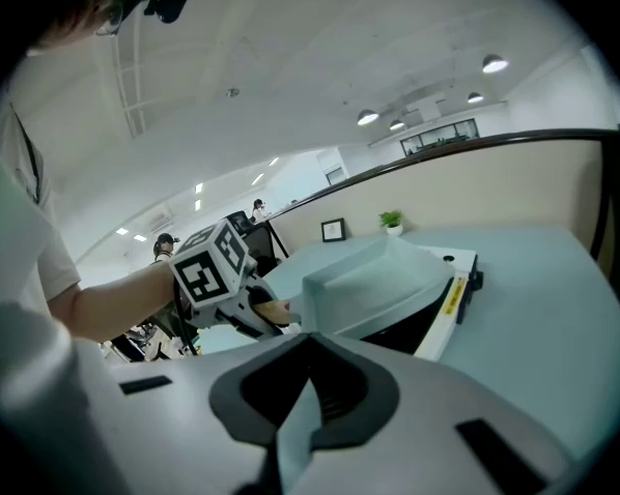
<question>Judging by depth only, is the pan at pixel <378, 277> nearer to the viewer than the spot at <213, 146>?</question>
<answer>Yes</answer>
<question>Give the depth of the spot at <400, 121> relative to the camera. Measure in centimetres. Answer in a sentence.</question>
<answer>Looking through the camera, the spot at <400, 121> is about 403.6 centimetres away.</answer>
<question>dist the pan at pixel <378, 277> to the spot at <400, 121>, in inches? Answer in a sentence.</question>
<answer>The straight-line distance between the pan at pixel <378, 277> and the spot at <400, 121> is 254.1 inches.</answer>
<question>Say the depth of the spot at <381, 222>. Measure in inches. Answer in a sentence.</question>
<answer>Measured from the camera, the spot at <381, 222> is 25.2 inches away.</answer>
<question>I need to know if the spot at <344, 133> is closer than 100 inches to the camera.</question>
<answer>No</answer>
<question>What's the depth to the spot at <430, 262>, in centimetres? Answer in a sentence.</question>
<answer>The range from the camera to the spot at <430, 262> is 17.8 centimetres.</answer>
